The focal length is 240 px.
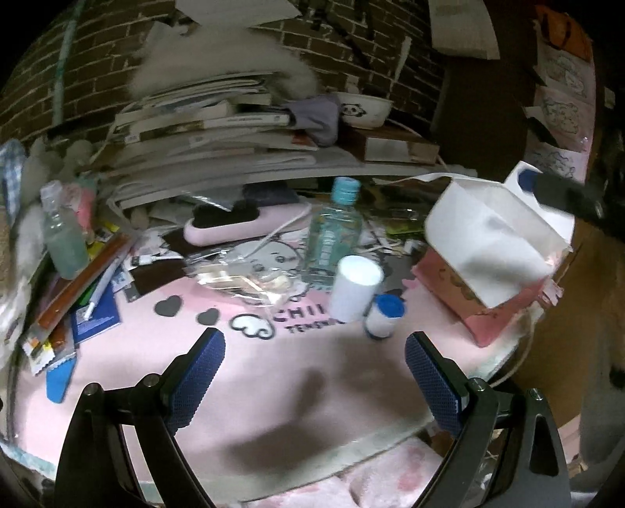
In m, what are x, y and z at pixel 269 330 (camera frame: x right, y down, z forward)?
(-0.037, 0.056, 0.202)

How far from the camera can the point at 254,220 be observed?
0.282 m

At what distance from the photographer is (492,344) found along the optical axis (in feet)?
0.743

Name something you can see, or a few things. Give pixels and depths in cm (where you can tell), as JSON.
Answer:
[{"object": "white box", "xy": [488, 238], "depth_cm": 17.4}, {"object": "clear bottle", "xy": [332, 238]}, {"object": "pink table", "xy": [273, 390], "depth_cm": 16.0}]

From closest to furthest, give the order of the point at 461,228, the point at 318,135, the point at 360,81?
the point at 461,228 → the point at 318,135 → the point at 360,81

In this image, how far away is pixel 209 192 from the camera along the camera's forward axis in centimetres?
26.3

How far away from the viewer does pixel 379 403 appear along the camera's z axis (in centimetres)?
16.4

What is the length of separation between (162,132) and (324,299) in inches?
12.93

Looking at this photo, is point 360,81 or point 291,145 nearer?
point 291,145

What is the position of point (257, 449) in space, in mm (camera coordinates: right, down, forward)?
(-37, 122, 122)

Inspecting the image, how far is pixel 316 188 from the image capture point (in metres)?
0.422

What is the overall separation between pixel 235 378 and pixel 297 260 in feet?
0.519

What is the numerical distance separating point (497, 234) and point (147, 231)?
1.308ft

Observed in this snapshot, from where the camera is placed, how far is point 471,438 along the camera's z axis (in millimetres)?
43

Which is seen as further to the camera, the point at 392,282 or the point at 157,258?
the point at 392,282

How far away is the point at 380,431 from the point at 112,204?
38.1 cm

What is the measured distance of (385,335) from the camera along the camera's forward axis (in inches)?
8.38

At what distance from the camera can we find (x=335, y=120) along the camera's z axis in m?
0.348
